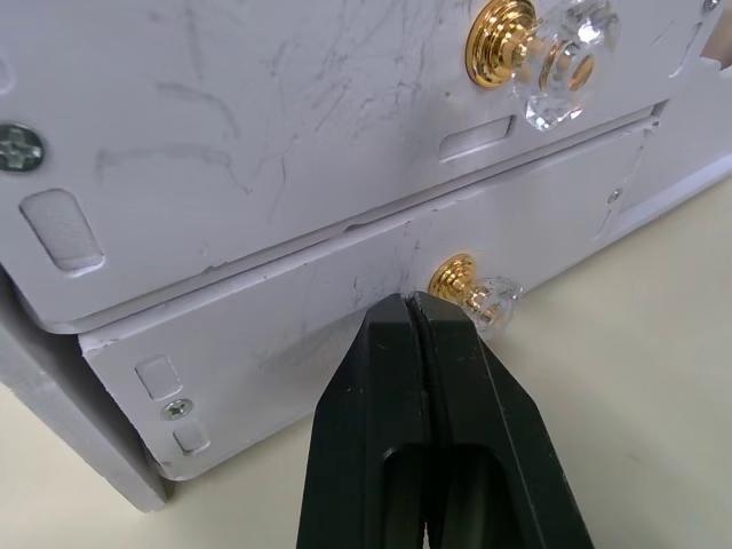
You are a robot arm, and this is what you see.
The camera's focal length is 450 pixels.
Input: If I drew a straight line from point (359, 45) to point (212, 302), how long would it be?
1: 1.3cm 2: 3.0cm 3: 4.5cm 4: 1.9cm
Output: 3: 4.5cm
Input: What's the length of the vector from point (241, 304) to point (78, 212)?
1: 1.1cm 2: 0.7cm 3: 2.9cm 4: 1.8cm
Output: 3: 2.9cm
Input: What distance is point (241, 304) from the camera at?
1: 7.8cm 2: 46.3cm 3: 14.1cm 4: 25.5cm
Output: 1: 7.8cm
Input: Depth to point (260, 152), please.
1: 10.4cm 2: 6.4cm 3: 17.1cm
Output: 2: 6.4cm
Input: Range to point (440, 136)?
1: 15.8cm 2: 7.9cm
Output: 2: 7.9cm
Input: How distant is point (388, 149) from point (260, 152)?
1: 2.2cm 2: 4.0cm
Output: 1: 2.2cm
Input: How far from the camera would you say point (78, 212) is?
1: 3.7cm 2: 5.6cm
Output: 2: 5.6cm
